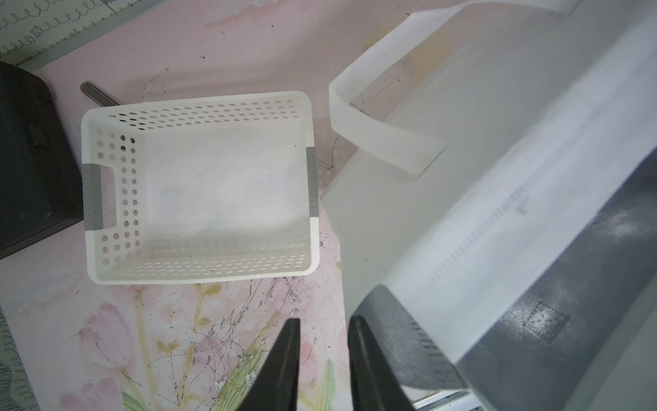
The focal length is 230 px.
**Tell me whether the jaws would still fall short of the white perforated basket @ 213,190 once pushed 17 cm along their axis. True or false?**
True

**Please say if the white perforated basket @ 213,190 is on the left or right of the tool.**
Left

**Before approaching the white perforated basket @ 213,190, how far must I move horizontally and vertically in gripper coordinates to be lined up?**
Left by 17.7 cm, down by 6.6 cm

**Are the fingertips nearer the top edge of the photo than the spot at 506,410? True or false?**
True

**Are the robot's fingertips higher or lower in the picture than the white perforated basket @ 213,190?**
Lower

